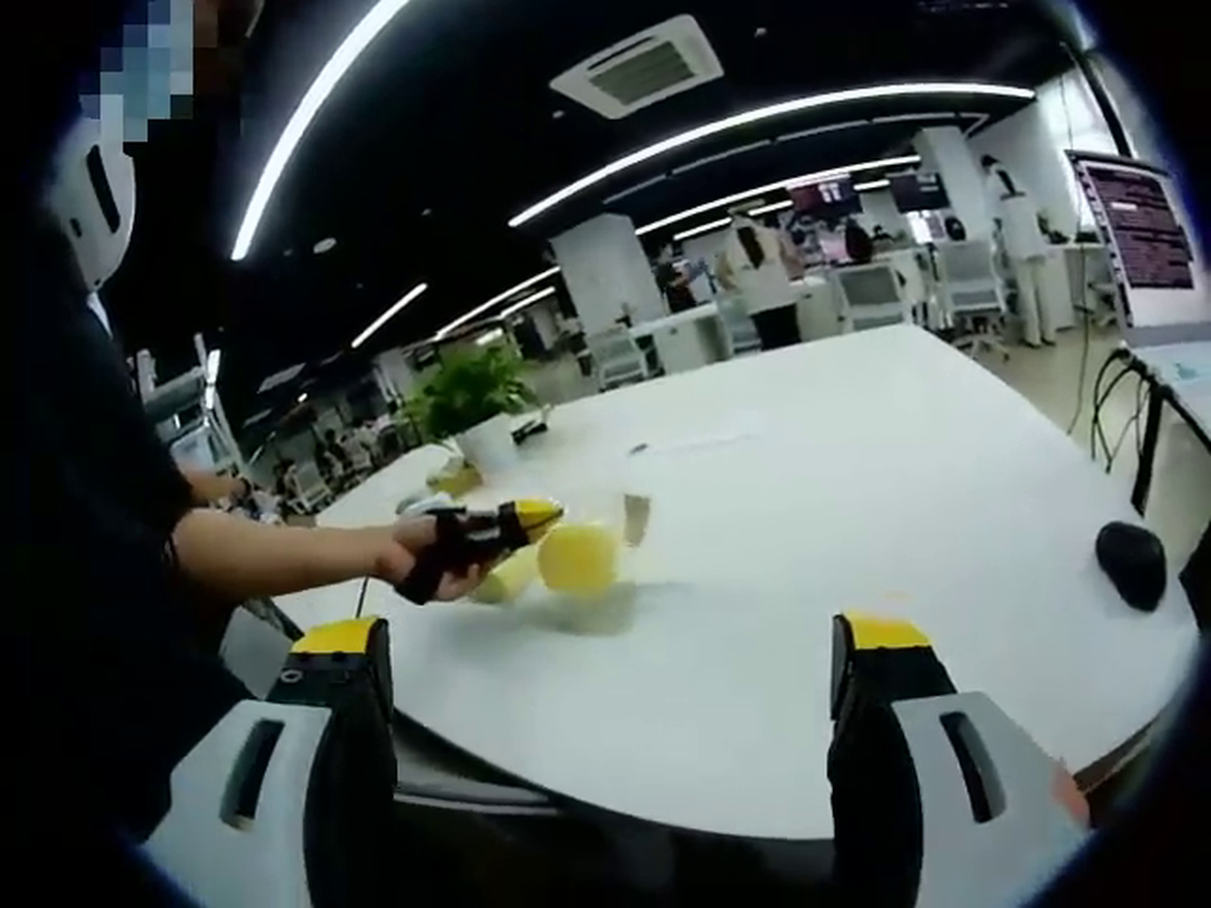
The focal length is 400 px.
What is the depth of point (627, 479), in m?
0.657
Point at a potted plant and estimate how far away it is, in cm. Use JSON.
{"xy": [464, 405], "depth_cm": 90.9}
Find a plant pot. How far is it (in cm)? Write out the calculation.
Pixel: (489, 449)
Edge pixels: (467, 459), (511, 437)
Apparent size = sqrt((511 - 467)^2 + (459 - 437)^2) = 49 px
True size: about 12.6 cm
Distance = focal length * true size / apparent size = 400 * 12.6 / 49 = 102.9 cm
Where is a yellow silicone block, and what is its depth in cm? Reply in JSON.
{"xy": [506, 581], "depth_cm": 45.3}
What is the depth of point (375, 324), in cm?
482.4
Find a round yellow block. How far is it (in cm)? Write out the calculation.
Pixel: (578, 553)
Edge pixels: (538, 558), (617, 558)
Apparent size = 617 - 538 = 79 px
True size: about 7.8 cm
Distance = focal length * true size / apparent size = 400 * 7.8 / 79 = 39.5 cm
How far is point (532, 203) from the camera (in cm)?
374.1
